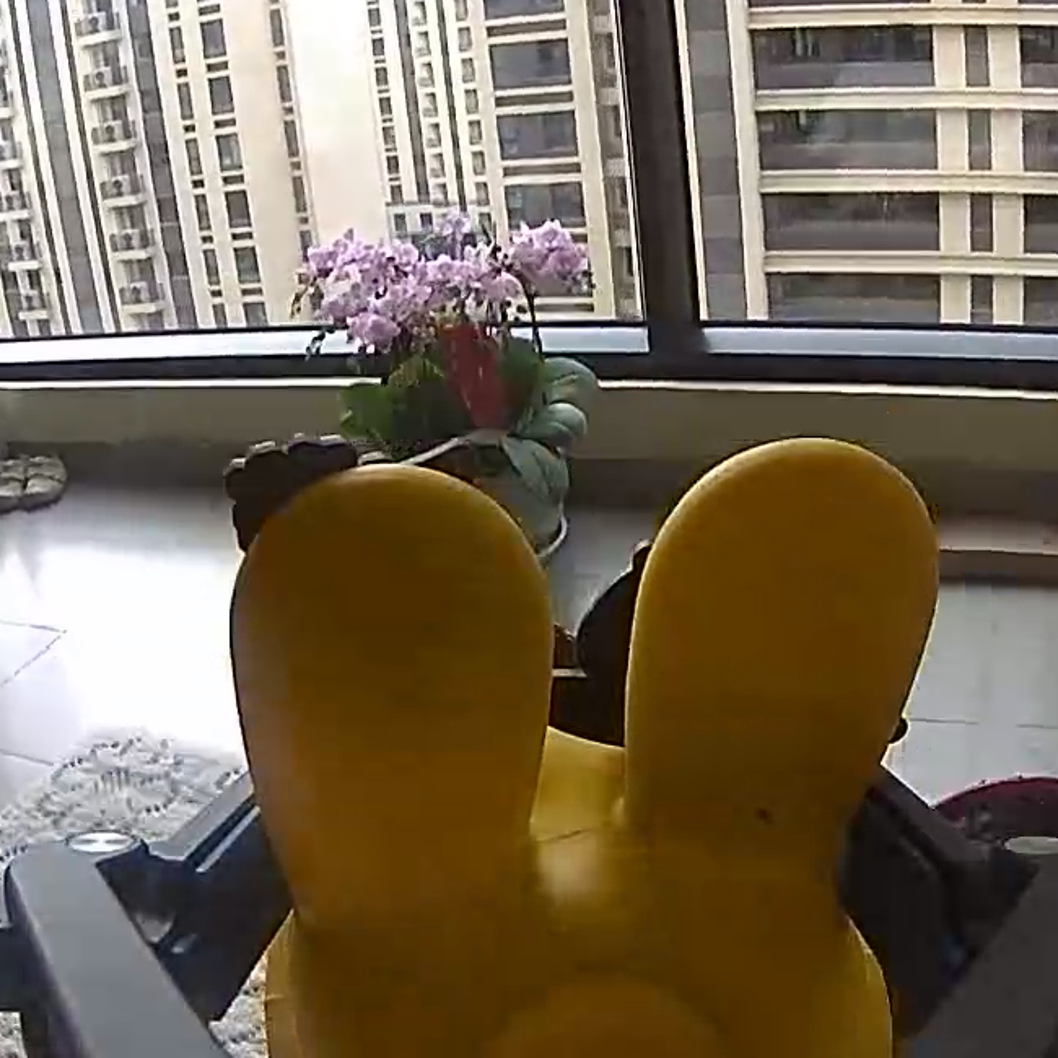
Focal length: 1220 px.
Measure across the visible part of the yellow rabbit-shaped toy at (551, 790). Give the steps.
Actual size ~ 6.0 cm
Edge pixels: (256, 785), (861, 796)
Apparent size = sqrt((861 - 256)**2 + (796 - 785)**2) = 605 px
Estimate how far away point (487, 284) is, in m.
1.658
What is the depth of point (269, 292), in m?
2.237
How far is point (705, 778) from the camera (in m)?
0.116
